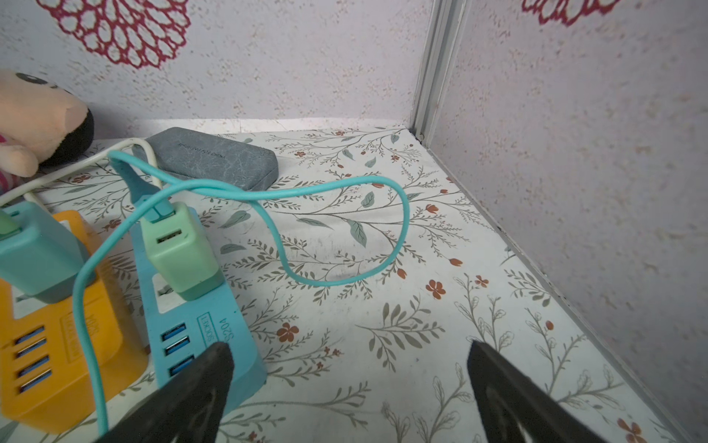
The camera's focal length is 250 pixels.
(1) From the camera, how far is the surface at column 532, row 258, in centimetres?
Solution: 31.2
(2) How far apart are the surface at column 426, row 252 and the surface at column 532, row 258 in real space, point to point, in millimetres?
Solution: 166
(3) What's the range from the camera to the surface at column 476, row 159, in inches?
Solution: 15.3
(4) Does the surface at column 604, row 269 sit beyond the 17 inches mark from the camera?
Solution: No.
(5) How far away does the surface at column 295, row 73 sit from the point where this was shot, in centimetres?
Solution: 41.8
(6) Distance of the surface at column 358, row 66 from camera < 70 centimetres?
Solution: Yes.
